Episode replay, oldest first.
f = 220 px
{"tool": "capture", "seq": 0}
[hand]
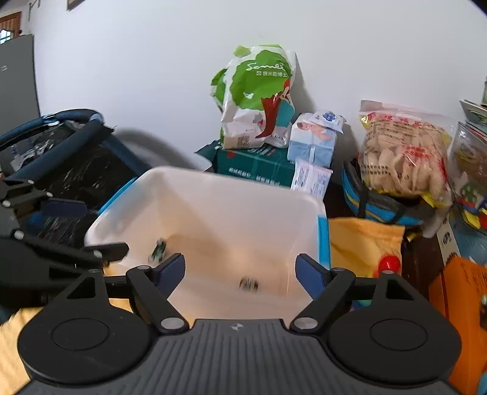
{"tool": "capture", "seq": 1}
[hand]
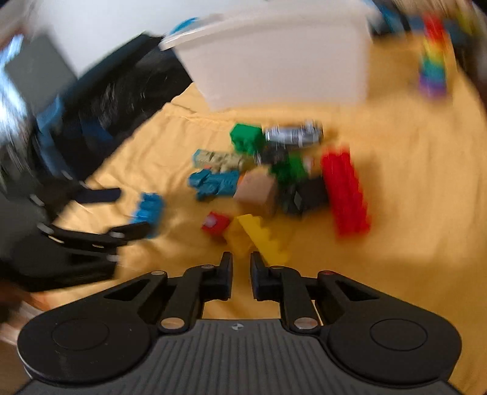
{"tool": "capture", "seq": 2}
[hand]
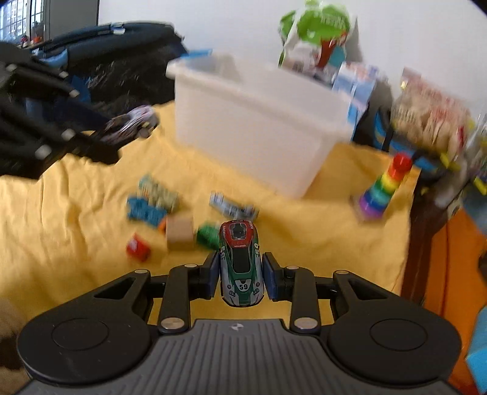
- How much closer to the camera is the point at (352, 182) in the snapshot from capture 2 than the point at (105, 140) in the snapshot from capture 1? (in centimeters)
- 31.7 cm
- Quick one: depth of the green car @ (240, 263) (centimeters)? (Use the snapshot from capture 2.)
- 11.9 cm
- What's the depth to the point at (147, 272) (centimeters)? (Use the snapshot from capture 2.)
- 8.5 cm
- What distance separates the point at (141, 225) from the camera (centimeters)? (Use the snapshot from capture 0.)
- 33.3 cm
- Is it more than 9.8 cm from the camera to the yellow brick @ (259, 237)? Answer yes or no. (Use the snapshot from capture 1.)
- yes
